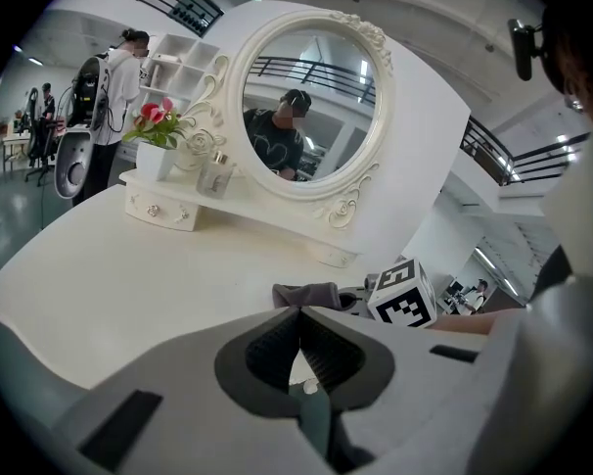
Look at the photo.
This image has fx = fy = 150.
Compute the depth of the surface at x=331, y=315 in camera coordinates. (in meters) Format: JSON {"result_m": 0.091}
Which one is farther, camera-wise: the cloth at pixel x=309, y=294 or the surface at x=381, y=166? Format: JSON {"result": "surface at x=381, y=166"}
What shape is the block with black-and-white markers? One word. Cube
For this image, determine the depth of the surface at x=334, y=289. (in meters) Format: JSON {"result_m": 0.225}
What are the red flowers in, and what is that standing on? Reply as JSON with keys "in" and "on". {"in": "white pot", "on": "raised shelf of the white dressing table"}
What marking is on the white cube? The cube has black, blocky square patterns like fiducial markers on its faces.
